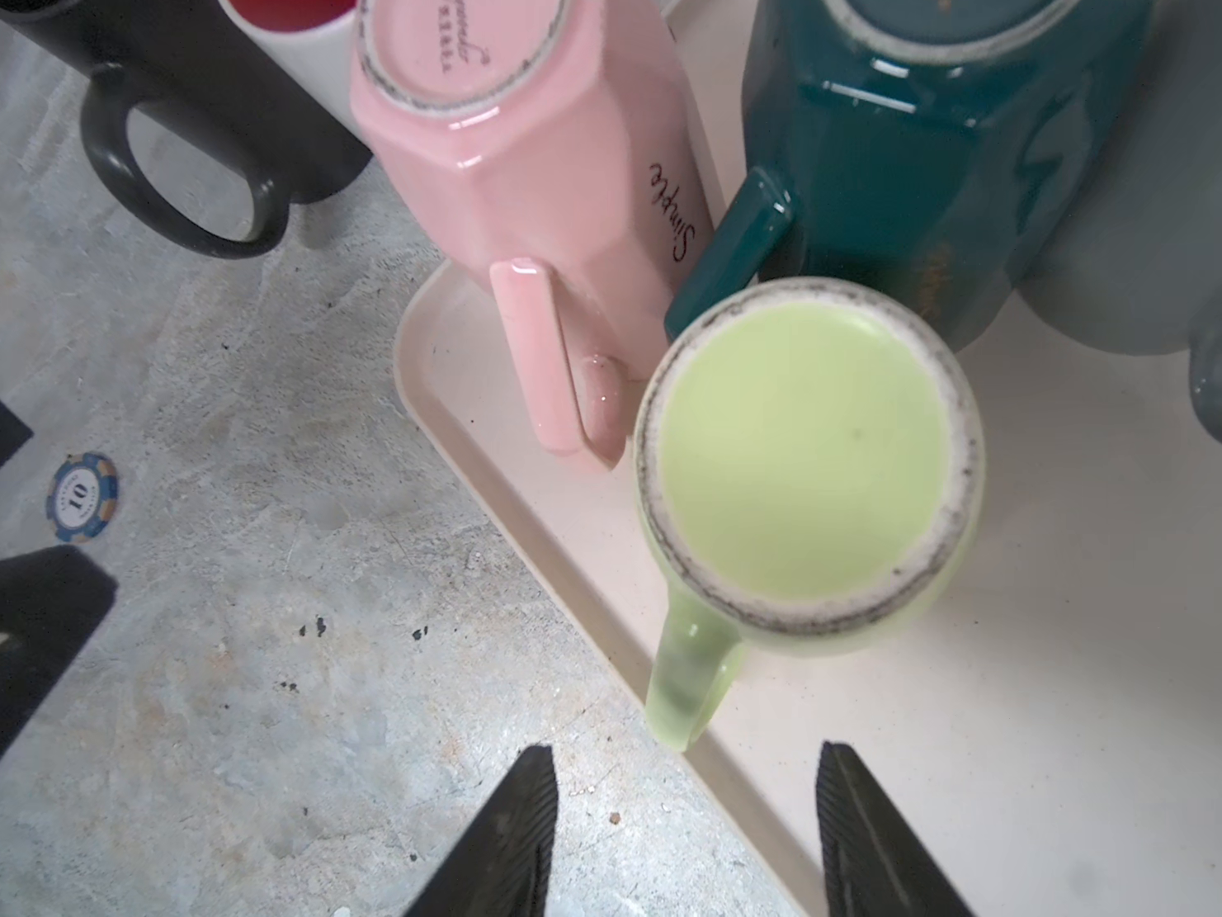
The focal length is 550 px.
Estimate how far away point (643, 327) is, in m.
0.17
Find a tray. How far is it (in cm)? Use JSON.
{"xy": [1187, 708], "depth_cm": 16.2}
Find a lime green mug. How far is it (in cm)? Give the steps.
Position in the image: (808, 430)
Edges: (642, 518), (980, 503)
Span in pixels = √((980 - 642)² + (518 - 503)²) = 338 px
True span ≈ 5.5 cm
Distance from the camera = focal length · true span / span in pixels = 550 · 5.5 / 338 = 8.9 cm
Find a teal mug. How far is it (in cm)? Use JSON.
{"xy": [940, 62], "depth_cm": 8.8}
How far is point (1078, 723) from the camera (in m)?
0.17
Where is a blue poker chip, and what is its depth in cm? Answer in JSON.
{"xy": [82, 502], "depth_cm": 26.6}
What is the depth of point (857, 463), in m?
0.09
